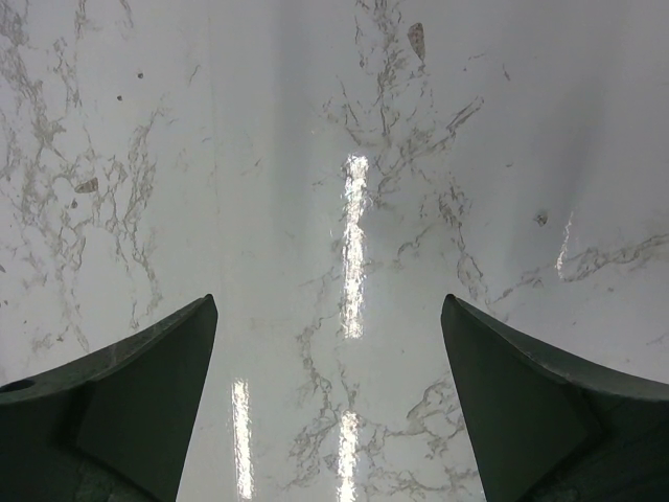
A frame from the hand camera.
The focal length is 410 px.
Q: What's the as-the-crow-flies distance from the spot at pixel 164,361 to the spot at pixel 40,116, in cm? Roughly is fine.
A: They're about 27 centimeters apart.
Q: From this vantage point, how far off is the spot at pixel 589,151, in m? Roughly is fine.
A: 0.16 meters.
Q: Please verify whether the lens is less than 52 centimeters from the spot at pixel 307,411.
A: yes
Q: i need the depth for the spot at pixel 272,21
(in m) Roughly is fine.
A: Around 0.20 meters.
